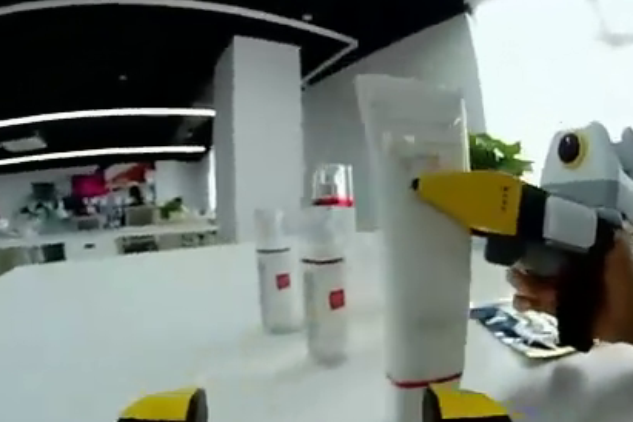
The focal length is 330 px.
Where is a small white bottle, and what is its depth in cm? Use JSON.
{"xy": [324, 256], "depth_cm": 24.1}
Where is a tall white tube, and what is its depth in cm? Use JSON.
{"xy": [416, 120], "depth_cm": 12.7}
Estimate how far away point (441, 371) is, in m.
0.14
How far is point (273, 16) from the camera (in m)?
2.42
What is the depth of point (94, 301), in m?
0.42
